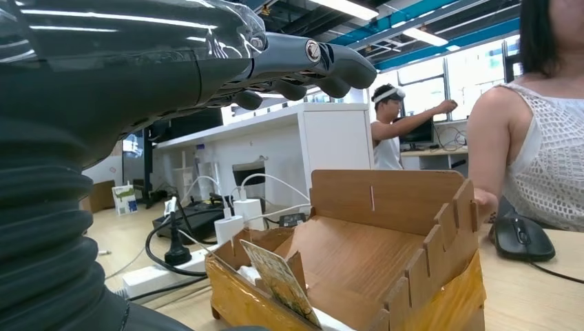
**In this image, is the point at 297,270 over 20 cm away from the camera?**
Yes

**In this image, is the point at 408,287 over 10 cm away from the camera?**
Yes

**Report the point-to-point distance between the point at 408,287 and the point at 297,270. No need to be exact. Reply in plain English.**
About 10 cm.

